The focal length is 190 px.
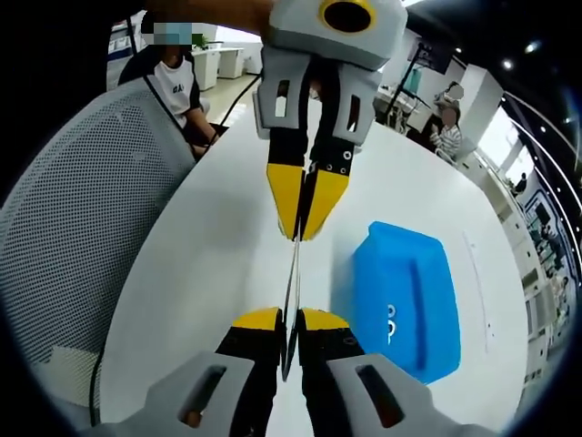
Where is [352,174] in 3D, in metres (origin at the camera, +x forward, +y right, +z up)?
(0.325, 0.107, 0.085)

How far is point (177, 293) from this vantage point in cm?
14.7

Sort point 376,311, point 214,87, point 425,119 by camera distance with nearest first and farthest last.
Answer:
point 376,311, point 214,87, point 425,119

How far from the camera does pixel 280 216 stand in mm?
115

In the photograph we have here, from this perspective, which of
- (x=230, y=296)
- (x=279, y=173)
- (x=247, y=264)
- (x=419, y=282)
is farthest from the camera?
(x=419, y=282)

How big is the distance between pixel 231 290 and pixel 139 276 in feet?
0.329

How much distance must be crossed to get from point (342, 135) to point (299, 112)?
0.097 feet

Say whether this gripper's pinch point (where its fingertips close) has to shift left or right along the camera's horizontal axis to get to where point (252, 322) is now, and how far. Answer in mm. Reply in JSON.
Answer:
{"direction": "left", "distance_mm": 24}

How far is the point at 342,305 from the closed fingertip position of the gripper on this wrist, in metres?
0.075

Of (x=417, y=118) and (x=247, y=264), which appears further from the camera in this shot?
(x=417, y=118)

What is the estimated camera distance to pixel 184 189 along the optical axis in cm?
22.0

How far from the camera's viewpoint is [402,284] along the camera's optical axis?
20.6cm

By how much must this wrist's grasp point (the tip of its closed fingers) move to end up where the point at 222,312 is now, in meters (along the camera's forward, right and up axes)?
(0.024, -0.067, -0.019)

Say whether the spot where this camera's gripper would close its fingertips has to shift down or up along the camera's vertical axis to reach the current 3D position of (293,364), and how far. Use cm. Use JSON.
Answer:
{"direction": "down", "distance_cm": 6.3}

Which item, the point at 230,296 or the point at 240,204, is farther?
the point at 240,204

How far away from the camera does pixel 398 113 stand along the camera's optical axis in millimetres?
1660

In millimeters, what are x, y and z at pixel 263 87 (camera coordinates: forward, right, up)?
(95, -18, 81)

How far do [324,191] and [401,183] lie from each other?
0.333m

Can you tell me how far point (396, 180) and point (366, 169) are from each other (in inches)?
3.01

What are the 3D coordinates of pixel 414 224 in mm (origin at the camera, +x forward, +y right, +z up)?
(287, 212, -4)

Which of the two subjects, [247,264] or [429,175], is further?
[429,175]

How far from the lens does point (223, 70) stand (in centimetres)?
273.3

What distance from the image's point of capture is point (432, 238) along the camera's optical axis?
196 millimetres

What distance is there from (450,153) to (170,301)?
2414 mm

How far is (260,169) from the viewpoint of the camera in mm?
275

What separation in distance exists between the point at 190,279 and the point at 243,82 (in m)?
3.958

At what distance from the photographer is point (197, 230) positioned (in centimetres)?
19.2
